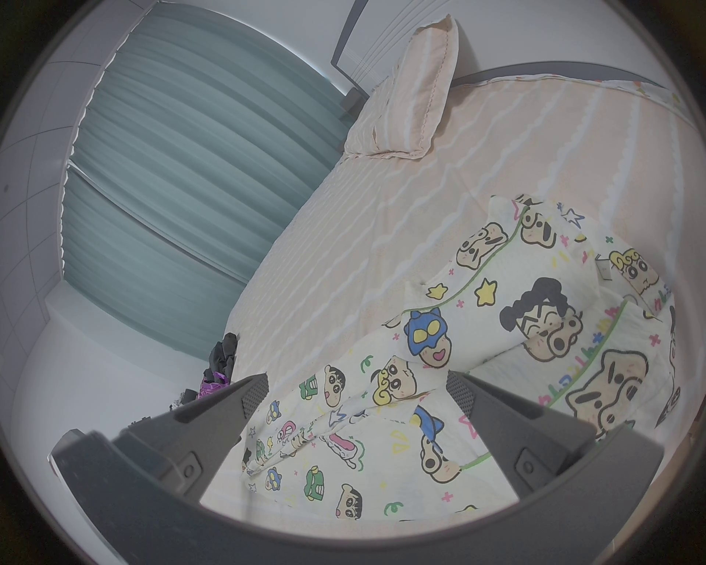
point <469, 408> depth from viewpoint = 68 millimetres
measured depth of point <211, 166> = 1067 millimetres
point <448, 146> distance to camera = 289 millimetres
